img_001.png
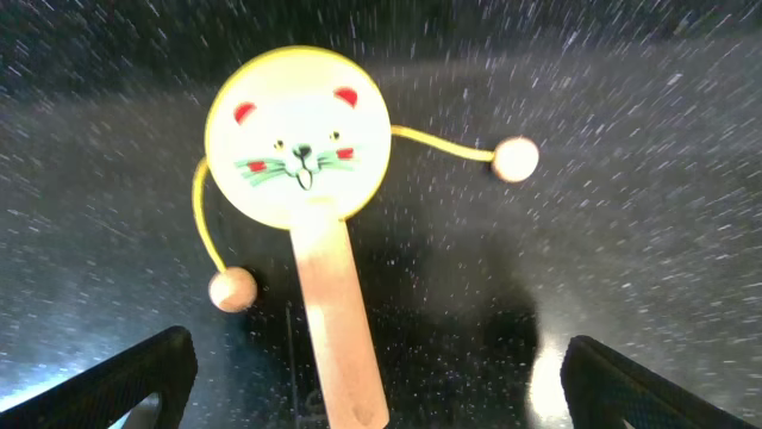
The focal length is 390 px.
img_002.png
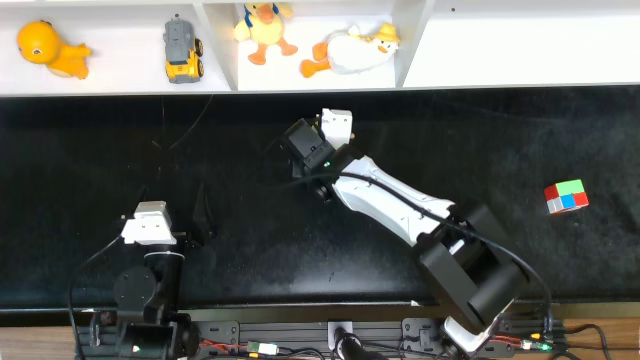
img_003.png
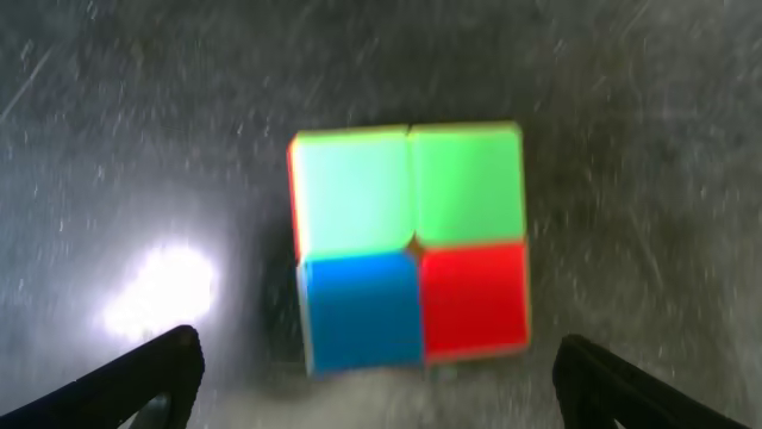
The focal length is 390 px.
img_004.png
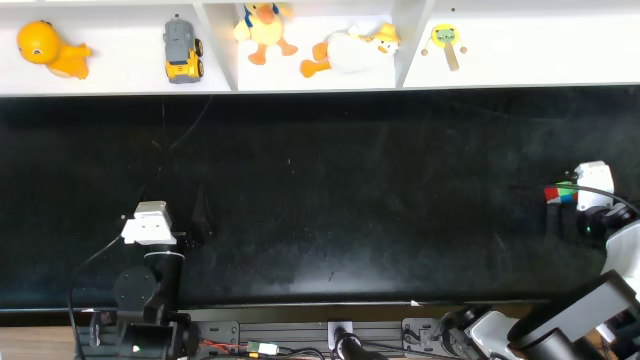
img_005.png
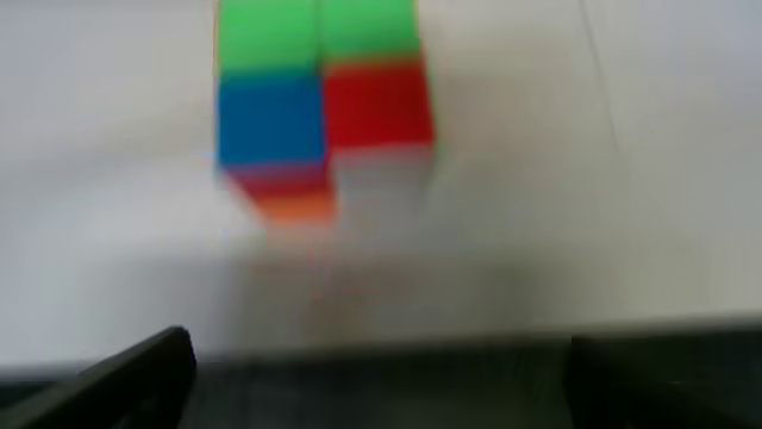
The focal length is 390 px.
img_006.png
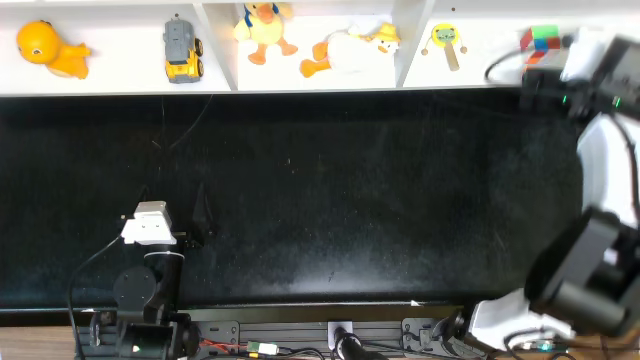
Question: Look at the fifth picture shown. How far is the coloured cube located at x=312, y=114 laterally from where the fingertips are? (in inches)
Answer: 0.7 inches to the left

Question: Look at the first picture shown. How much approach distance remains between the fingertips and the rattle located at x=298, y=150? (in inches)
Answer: 0.5 inches

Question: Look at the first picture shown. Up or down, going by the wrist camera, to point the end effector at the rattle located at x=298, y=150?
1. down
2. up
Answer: 2

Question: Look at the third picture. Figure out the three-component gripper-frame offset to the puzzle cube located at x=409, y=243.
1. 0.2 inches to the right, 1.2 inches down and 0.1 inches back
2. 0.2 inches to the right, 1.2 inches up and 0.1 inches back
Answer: 2

